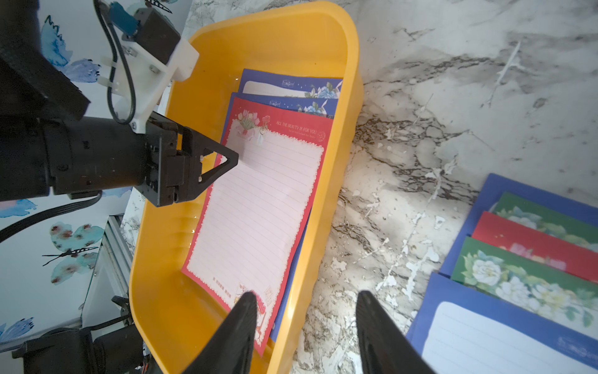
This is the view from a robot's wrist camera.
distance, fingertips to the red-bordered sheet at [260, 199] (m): 0.17
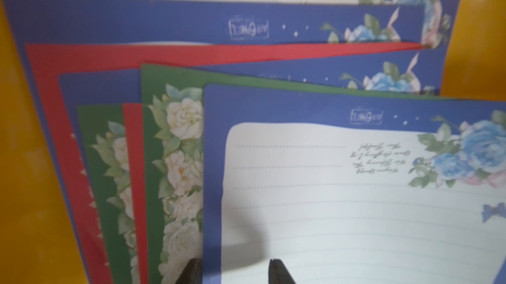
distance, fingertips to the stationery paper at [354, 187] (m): 0.07
